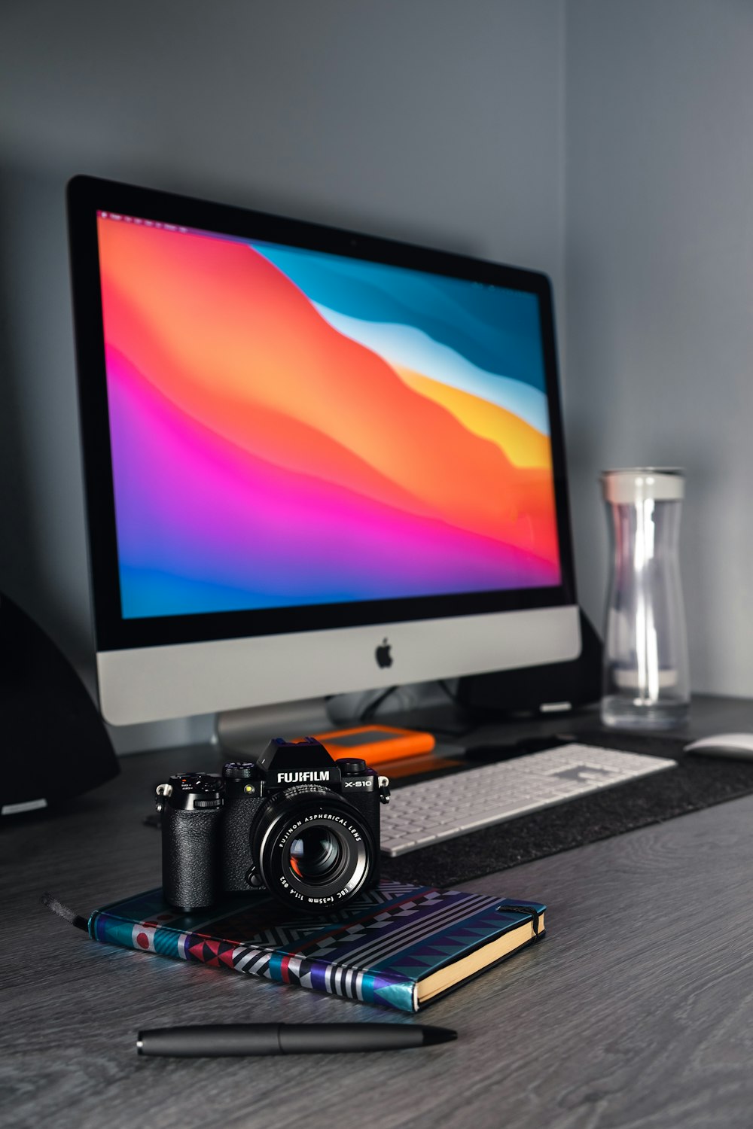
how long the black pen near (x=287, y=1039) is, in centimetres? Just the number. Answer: 15.4
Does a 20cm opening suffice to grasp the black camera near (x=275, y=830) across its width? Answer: yes
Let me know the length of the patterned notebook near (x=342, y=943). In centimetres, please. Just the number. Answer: 23.7
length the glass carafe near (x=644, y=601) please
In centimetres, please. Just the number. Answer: 24.9
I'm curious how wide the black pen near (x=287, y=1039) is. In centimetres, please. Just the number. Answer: 1.4
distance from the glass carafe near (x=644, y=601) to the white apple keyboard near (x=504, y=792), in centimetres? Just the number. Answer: 42.1
